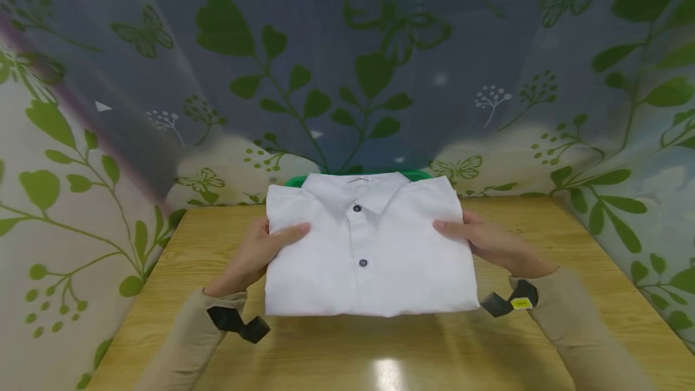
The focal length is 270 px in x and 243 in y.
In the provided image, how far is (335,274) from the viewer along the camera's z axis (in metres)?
0.379

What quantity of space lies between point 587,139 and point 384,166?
0.406 meters

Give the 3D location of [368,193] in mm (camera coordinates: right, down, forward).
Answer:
(31, -3, 417)

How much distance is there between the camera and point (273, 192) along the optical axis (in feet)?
1.336

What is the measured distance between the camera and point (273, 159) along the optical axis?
0.610 metres

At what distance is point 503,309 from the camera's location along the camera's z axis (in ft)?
1.140

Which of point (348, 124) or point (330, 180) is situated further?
point (348, 124)

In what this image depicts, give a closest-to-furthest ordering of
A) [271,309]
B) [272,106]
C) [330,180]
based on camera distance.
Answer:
[271,309] < [330,180] < [272,106]

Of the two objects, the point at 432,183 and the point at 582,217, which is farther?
the point at 582,217

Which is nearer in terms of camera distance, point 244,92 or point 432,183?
point 432,183

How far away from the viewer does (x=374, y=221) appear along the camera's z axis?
0.401 metres

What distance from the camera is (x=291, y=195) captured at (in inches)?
16.01

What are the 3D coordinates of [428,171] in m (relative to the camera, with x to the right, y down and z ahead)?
(0.195, -0.065, 0.659)

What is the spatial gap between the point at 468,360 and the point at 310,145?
1.747 feet

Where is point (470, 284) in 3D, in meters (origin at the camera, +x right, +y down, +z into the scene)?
(0.160, 0.128, 0.355)

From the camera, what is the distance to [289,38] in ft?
1.363

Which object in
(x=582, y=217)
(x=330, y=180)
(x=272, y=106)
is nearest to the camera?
(x=330, y=180)

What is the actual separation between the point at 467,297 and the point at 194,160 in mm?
608

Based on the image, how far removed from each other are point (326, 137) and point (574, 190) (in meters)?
0.617

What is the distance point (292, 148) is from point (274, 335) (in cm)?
40.4

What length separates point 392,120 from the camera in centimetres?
54.0

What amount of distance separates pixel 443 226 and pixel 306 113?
0.330 meters

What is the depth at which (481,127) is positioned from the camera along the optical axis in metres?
0.539
